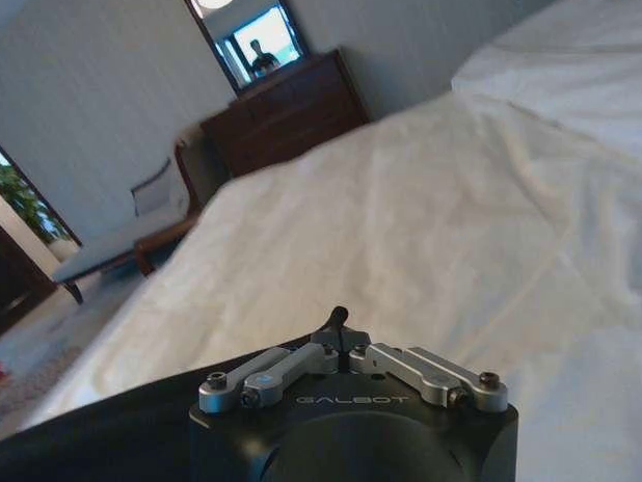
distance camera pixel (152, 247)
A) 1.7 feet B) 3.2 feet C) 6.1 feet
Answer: C)
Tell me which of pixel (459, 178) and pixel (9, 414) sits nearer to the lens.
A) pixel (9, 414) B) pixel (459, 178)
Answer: B)
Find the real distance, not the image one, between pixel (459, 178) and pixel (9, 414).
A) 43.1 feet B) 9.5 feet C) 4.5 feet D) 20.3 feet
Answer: B)
